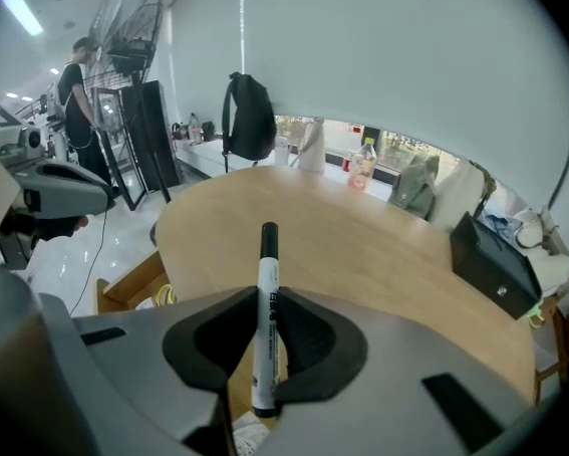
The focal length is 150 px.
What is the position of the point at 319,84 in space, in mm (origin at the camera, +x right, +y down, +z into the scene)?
(186, -675, 541)

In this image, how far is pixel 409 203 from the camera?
0.393 m

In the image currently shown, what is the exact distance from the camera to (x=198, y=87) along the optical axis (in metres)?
1.075

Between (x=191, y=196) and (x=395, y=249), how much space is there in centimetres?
50.2

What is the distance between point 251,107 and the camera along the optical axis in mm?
599

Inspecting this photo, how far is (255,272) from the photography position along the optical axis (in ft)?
0.712

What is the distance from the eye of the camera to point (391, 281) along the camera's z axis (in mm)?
214

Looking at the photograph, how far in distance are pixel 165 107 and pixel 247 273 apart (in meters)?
1.854

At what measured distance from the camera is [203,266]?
213mm

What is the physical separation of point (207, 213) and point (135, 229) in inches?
43.55

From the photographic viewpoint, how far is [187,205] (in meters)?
0.331

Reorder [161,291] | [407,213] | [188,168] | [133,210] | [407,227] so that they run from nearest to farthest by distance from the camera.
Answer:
[161,291] → [407,227] → [407,213] → [133,210] → [188,168]

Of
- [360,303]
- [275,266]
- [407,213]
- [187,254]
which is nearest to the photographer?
[275,266]

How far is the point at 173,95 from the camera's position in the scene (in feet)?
4.750

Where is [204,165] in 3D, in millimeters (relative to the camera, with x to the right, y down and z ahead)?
(-802, -626, 1309)

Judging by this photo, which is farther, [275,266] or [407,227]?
[407,227]

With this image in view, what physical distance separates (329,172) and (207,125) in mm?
1382

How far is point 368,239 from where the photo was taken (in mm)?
282

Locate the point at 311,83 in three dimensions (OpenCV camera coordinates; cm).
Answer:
(15.2, -70.0, 55.6)

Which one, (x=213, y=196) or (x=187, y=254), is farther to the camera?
(x=213, y=196)

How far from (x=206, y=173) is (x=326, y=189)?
139.6 cm

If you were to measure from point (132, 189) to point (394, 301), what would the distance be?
6.018ft
